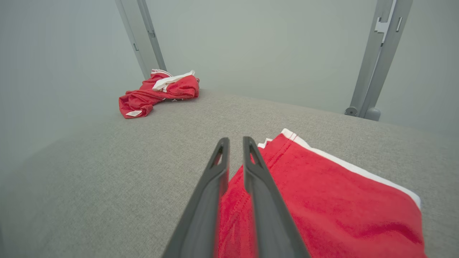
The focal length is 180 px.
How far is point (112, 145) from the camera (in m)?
0.327
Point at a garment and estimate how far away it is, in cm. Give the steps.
Position in the image: (180, 89)
Edges: (119, 103), (194, 76)
Apparent size = √((194 − 119)² + (103 − 76)²) = 80 px
Real size ≈ 19.4 cm
Depth = focal length × real size ÷ apparent size = 180 × 19.4 ÷ 80 = 43.6 cm
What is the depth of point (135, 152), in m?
0.298
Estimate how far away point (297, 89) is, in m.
0.545
